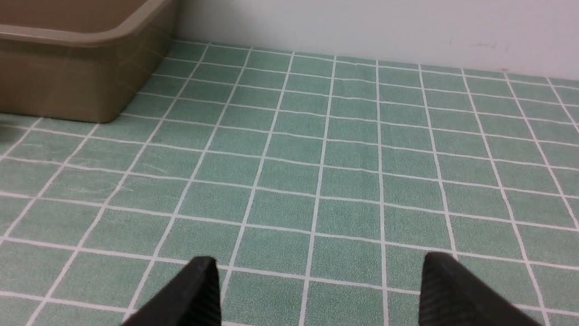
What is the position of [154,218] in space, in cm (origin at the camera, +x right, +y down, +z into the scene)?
(-9.0, 3.7, 34.1)

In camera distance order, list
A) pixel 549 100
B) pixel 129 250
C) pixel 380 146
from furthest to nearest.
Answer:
pixel 549 100 → pixel 380 146 → pixel 129 250

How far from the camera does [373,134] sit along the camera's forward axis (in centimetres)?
44.5

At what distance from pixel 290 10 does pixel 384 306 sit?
365mm

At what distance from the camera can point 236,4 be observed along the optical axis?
1.820 feet

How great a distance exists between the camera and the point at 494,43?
21.68 inches

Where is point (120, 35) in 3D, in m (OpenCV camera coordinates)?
(-0.121, -0.092, 0.367)

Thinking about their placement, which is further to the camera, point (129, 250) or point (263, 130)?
point (263, 130)

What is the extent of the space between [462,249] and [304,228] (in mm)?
106

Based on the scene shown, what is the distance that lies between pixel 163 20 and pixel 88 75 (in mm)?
121

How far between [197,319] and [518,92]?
1.693ft

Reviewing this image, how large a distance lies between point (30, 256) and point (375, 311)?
20.8 centimetres

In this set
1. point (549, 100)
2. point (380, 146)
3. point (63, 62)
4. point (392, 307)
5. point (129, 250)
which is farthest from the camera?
point (549, 100)

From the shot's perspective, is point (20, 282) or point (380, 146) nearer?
point (20, 282)

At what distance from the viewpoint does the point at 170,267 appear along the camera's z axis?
30.8 cm

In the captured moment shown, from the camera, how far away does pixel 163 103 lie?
1.526 feet

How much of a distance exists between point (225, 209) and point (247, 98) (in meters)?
0.162

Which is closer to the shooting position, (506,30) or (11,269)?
(11,269)

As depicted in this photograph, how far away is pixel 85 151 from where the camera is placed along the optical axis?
1.303 ft

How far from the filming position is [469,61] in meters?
0.566

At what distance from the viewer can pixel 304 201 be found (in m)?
0.364

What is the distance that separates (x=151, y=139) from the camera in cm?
41.6

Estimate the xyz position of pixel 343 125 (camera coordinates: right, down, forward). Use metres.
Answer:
(0.049, -0.034, 0.454)
